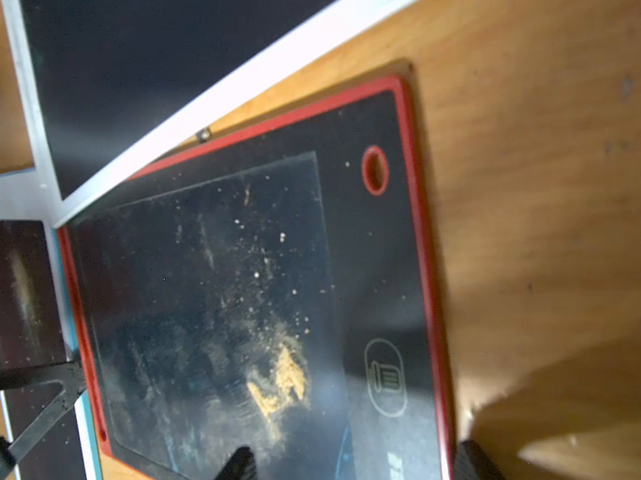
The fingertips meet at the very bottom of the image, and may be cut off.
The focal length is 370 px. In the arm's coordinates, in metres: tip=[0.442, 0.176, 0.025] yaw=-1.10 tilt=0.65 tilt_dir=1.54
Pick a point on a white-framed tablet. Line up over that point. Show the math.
White-framed tablet: at (29, 320)
Spot straight below the gripper: (371, 435)
Error right in the image: about -0.268 m
Error up in the image: about -0.020 m, after correcting for the viewing angle (in raw pixels, the point is above the landing spot)
Image right, in the arm's axes = (cos(yaw), sin(yaw)) = (cos(-1.10), sin(-1.10)) = (0.454, -0.891)
Image up, in the arm's axes = (-sin(yaw), cos(yaw)) = (0.891, 0.454)
Move = error right * image right + error up * image up = -0.268 * (0.454, -0.891) + (-0.020) * (0.891, 0.454) = (-0.139, 0.230) m
Target = tip + move = (0.442, 0.176) + (-0.139, 0.230) = (0.303, 0.406) m
Length of the move = sqrt((-0.139)^2 + 0.230^2) = 0.269 m
Lined up before the move (within 0.02 m)? 0.269 >= 0.02, so no
